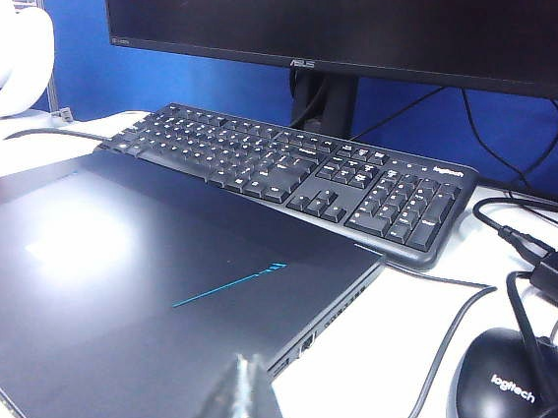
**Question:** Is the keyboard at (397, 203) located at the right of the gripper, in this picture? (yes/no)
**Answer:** yes

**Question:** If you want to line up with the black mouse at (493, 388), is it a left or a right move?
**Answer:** right

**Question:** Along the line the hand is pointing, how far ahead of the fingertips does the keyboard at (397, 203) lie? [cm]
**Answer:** 29.0

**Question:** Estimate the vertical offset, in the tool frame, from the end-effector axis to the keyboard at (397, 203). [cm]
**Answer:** 15.0 down

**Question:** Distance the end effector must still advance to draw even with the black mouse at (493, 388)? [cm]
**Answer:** 7.5

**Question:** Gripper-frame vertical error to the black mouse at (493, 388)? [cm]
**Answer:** 11.5 down

